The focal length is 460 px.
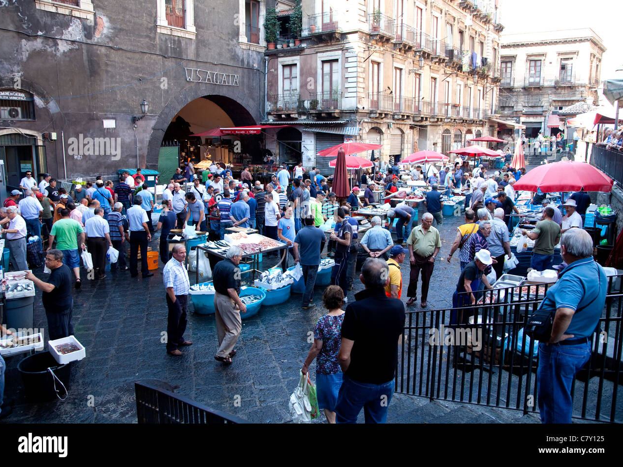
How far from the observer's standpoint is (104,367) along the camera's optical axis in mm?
5916

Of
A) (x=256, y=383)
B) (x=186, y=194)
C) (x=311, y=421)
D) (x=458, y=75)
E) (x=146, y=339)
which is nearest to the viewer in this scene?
(x=311, y=421)

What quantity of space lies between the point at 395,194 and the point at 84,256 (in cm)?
1047

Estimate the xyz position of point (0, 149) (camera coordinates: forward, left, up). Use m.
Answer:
(15.94, 10.73, 2.89)

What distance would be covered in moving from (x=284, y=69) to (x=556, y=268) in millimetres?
21015

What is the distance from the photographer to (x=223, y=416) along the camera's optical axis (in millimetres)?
2566

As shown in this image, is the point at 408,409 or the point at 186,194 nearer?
the point at 408,409

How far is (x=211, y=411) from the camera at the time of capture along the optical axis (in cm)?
265

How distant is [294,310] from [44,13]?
15.7 m

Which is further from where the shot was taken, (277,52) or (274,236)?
(277,52)

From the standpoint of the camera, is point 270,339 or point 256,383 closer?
point 256,383

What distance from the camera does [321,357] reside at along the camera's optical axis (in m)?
4.18

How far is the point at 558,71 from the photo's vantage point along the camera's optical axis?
45.2 meters

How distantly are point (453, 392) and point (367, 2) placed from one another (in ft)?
75.5

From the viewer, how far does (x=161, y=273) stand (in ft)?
32.9

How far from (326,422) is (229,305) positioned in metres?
2.03

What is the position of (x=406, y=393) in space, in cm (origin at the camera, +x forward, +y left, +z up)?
(528, -108, -183)

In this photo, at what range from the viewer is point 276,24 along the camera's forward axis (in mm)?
25265

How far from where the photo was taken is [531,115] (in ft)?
153

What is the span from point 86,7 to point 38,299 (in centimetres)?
1388

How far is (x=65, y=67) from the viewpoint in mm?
17338

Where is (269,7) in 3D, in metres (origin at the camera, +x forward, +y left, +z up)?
(25.00, 2.25, 12.23)

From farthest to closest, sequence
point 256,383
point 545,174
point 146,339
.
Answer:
point 545,174
point 146,339
point 256,383
